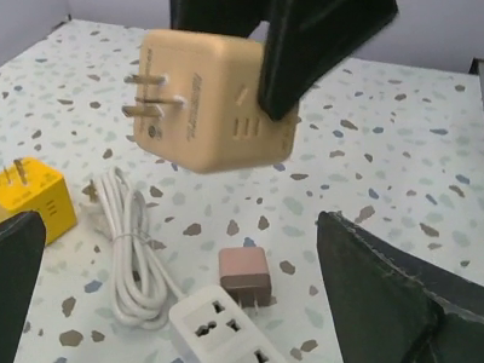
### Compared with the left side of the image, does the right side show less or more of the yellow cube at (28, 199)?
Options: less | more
less

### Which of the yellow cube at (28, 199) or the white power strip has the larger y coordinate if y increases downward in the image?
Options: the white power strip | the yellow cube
the white power strip

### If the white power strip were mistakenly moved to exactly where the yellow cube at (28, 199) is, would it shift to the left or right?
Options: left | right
left

